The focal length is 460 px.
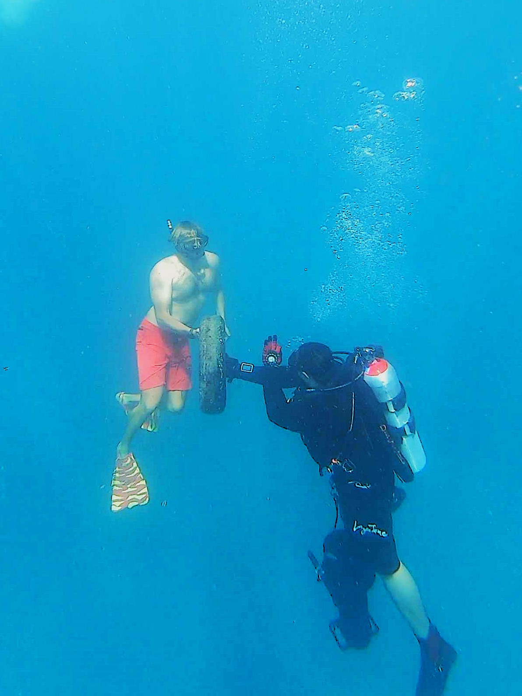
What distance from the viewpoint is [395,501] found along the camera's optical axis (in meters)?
3.95

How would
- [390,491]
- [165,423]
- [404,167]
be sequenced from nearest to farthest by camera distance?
[390,491], [165,423], [404,167]

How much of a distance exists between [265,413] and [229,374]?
5.83m

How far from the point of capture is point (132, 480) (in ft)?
19.6

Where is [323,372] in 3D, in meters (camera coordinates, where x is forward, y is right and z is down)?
(2.89, 0.39, 0.15)

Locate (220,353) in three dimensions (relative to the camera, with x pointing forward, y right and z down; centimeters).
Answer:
(324, -28, 4)

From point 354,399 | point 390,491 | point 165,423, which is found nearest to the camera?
point 354,399

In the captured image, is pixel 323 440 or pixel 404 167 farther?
pixel 404 167

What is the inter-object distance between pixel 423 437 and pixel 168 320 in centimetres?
656

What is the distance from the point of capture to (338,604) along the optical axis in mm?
4641

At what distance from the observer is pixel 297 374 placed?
9.92 ft

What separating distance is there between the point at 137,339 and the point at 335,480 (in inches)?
119

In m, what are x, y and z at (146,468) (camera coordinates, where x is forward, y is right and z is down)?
(8.62, -2.14, 2.25)

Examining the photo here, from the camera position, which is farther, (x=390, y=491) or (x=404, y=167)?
(x=404, y=167)

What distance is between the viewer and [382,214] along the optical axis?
10.6 metres

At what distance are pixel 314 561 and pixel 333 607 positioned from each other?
10.7ft

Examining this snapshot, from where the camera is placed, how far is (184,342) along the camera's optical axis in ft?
18.4

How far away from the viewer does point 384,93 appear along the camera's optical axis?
10.1 m

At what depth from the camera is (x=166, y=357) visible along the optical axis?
5.47 m

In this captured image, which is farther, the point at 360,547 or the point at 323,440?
the point at 360,547

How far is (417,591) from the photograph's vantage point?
12.5 feet

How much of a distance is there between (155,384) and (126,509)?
4359 millimetres

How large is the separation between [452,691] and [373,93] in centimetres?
1134
